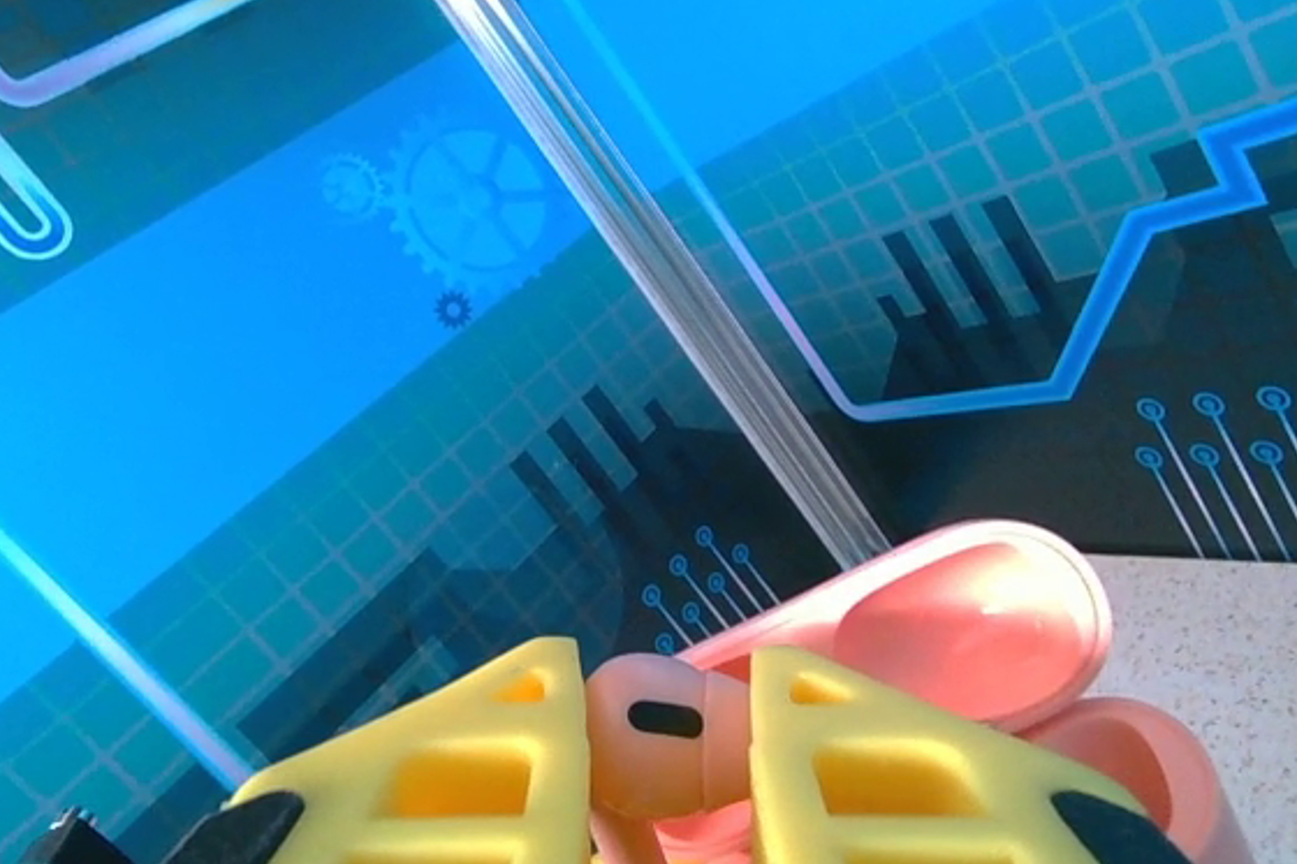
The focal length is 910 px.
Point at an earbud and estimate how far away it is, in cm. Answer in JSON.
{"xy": [668, 721], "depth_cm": 8.4}
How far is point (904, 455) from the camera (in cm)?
78.2
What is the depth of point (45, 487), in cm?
56.9
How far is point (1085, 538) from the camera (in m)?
0.693
